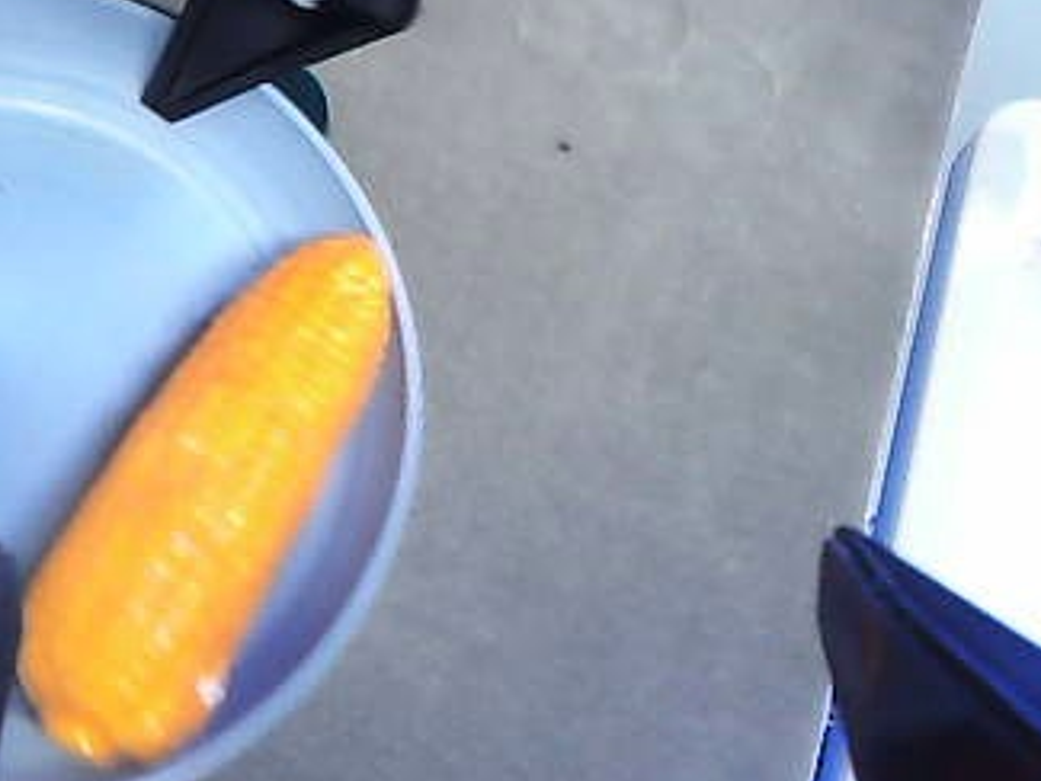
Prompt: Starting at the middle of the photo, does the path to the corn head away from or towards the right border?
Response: away from

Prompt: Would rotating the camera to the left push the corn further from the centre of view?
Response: no

